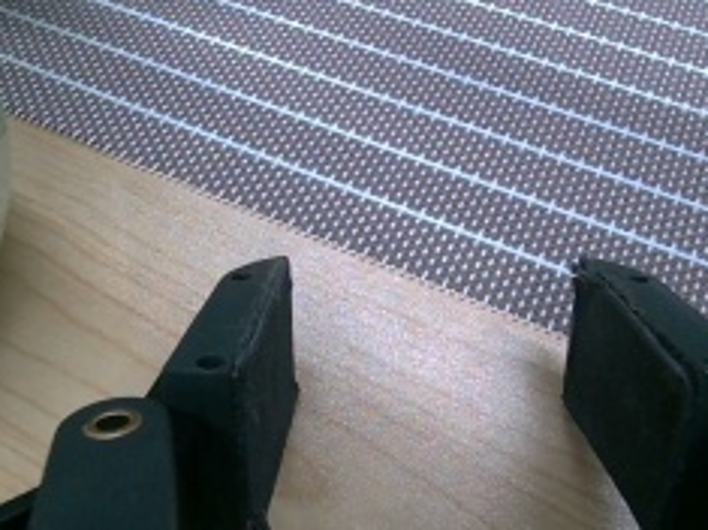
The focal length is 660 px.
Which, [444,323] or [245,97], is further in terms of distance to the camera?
[245,97]

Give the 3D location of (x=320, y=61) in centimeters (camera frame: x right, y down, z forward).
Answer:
(-0.7, -4.6, 15.0)

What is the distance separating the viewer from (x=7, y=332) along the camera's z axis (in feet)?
0.382

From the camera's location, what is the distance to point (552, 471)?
0.100 m

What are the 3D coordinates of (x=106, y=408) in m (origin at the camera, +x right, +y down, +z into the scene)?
(-0.025, 0.015, 0.067)

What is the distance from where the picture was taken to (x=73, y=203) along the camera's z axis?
13.1 cm

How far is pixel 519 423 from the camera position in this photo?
10.5 centimetres

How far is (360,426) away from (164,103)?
0.274ft

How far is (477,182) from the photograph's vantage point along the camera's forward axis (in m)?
0.130

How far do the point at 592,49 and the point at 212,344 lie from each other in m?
0.119

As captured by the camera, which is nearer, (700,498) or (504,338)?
(700,498)

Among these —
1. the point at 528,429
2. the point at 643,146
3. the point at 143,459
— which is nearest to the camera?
the point at 143,459

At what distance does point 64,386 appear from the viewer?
0.111 m

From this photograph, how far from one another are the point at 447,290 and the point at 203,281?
4.4 cm

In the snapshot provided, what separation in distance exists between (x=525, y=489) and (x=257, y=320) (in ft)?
0.169

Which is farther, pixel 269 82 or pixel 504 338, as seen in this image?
pixel 269 82

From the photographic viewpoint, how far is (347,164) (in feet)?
0.439

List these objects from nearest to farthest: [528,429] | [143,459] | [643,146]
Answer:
1. [143,459]
2. [528,429]
3. [643,146]

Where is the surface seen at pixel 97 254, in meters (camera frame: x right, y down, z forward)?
(-0.048, -0.002, 0.125)

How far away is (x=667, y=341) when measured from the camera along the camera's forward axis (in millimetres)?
71

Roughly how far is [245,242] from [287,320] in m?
0.034

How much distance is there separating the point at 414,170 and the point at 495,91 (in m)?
0.029

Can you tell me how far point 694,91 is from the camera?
14.1cm
